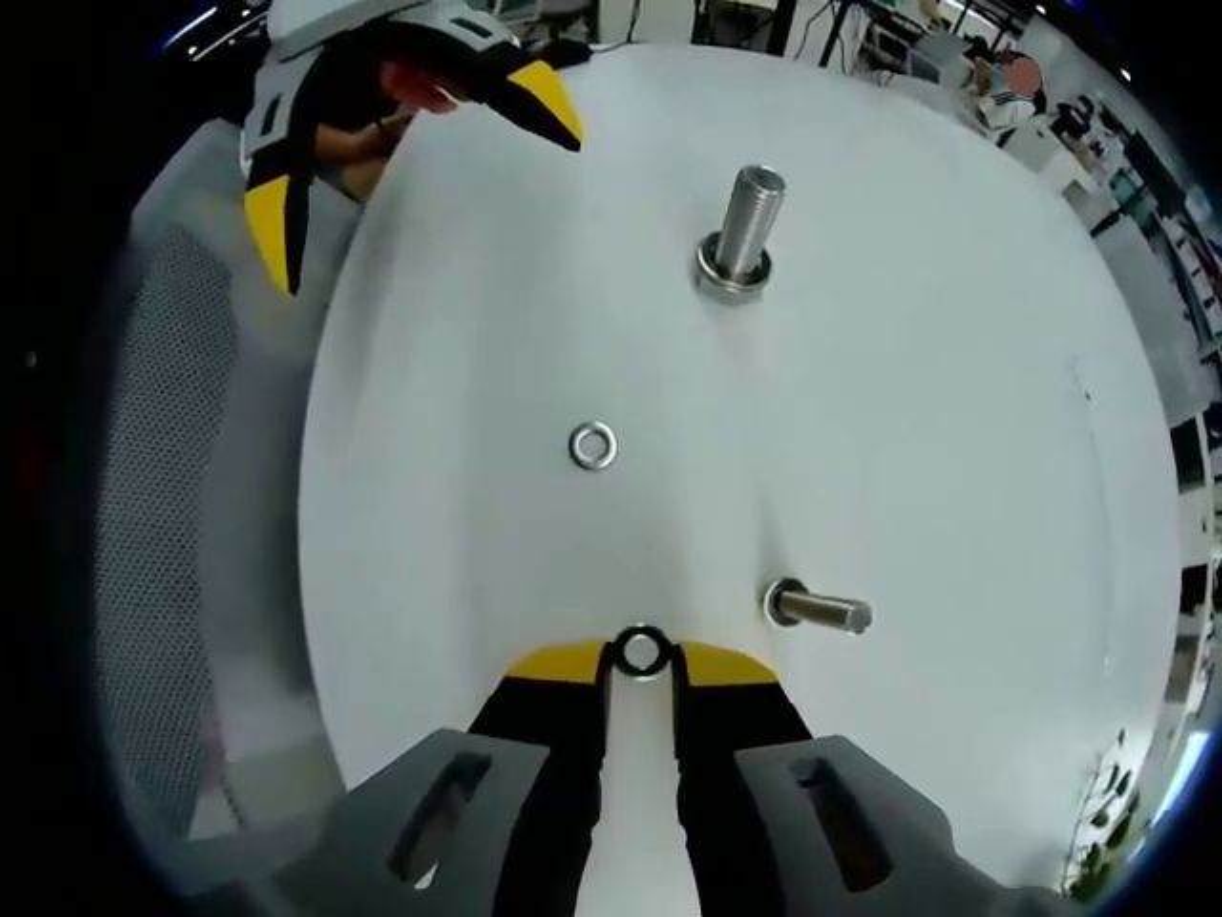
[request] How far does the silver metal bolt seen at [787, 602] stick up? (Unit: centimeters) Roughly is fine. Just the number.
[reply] 6
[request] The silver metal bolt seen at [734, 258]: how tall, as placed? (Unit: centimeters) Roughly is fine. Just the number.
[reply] 7
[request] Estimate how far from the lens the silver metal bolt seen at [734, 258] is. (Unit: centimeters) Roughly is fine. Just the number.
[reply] 15
